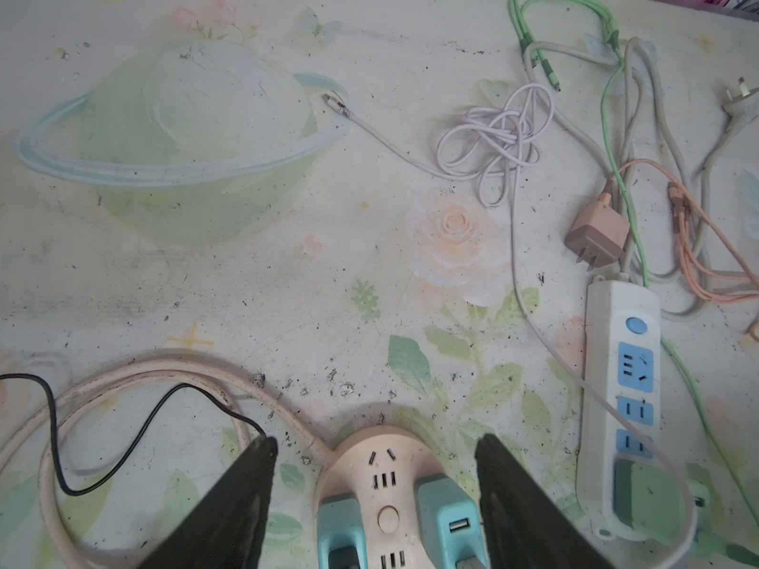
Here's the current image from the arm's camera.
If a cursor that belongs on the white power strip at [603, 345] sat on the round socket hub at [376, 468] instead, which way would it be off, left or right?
left
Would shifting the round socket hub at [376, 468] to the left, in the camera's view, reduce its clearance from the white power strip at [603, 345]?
no
